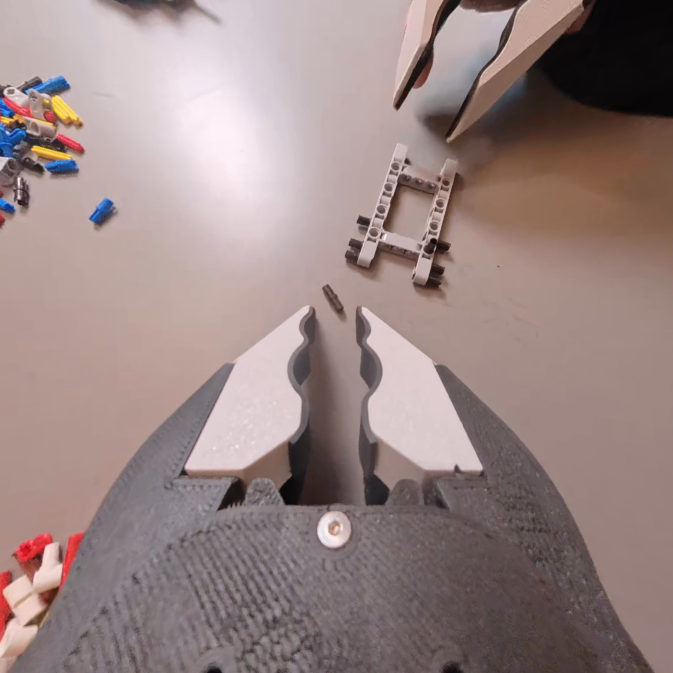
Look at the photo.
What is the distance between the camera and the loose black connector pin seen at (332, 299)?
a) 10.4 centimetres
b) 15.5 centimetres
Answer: b
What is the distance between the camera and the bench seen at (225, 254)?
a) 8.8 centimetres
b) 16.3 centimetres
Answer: b
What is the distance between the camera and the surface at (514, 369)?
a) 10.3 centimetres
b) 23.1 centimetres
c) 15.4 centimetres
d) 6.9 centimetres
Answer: c
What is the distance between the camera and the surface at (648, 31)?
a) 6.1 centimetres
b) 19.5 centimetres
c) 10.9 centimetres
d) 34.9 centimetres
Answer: b
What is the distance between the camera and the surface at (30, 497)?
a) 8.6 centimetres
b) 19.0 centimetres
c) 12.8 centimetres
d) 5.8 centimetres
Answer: c
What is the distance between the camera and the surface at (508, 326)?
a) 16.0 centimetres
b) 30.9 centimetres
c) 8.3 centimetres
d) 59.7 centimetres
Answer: a
